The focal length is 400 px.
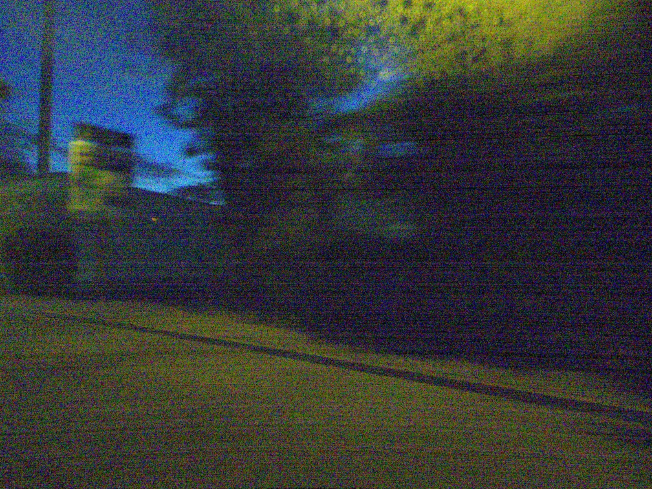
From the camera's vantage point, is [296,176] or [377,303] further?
[296,176]

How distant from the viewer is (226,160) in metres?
10.5

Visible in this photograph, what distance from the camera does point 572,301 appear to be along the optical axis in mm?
5349

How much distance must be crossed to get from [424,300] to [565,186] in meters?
2.58

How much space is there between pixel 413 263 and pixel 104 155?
439 inches

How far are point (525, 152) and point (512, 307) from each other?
2084 millimetres

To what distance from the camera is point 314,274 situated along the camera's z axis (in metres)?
8.05

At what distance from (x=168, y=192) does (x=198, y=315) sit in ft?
40.0

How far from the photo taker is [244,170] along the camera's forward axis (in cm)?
1117

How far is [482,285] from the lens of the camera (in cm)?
612

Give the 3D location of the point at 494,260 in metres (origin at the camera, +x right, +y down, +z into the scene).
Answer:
(2.45, 0.23, 5.98)

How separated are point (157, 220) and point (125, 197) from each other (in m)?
5.77

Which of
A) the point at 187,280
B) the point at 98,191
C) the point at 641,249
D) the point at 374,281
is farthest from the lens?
the point at 187,280

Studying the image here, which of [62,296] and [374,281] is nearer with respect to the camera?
[374,281]

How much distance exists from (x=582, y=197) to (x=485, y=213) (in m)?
1.60

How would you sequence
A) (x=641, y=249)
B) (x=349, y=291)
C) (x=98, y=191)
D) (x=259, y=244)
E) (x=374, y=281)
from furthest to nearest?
1. (x=98, y=191)
2. (x=259, y=244)
3. (x=349, y=291)
4. (x=374, y=281)
5. (x=641, y=249)

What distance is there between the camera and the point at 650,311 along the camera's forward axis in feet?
16.3

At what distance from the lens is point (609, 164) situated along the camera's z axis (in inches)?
237

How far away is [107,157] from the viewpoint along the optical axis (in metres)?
13.0

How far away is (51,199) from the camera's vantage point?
1517 centimetres

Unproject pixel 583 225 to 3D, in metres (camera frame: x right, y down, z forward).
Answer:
(3.30, -0.23, 5.34)

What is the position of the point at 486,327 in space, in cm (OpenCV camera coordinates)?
(229, 114, 586)

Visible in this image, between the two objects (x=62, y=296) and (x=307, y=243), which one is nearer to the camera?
(x=307, y=243)
